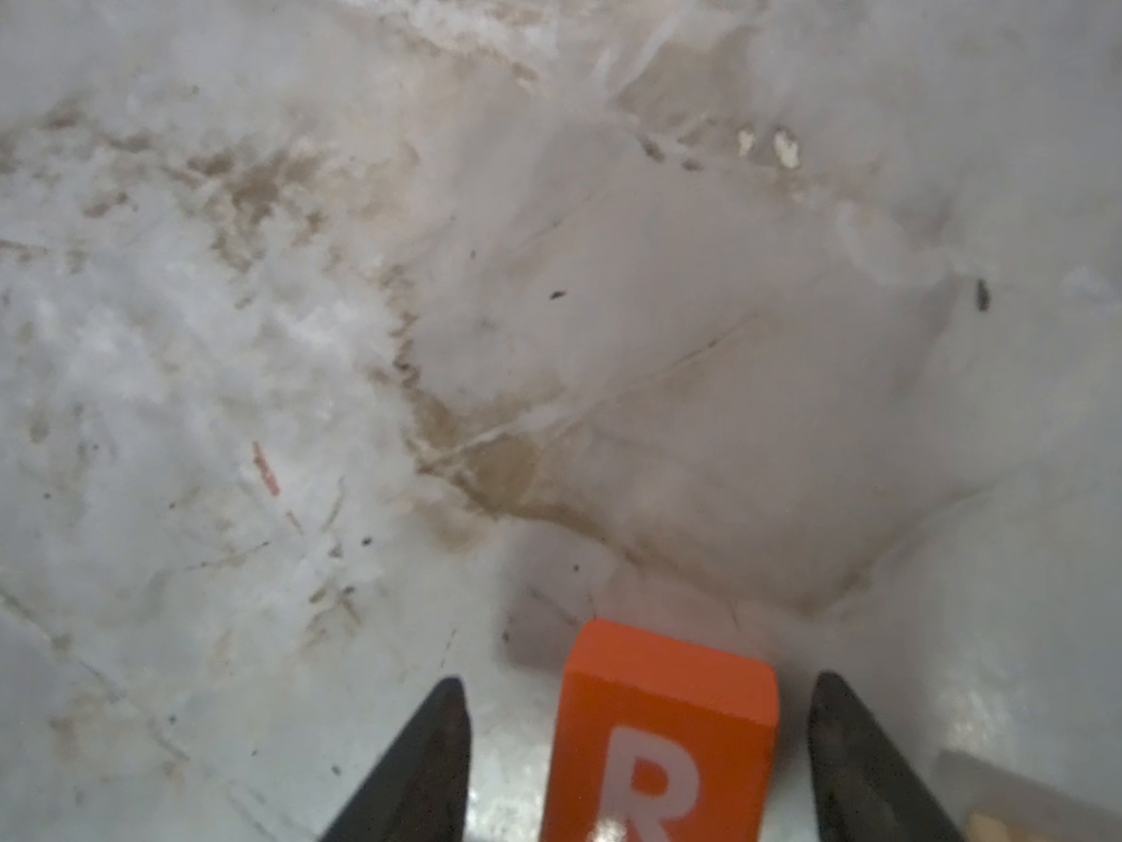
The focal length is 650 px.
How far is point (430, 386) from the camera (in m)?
0.106
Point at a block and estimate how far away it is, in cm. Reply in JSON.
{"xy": [663, 749], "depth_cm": 8.7}
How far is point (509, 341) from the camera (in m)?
0.104
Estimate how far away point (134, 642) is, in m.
0.118
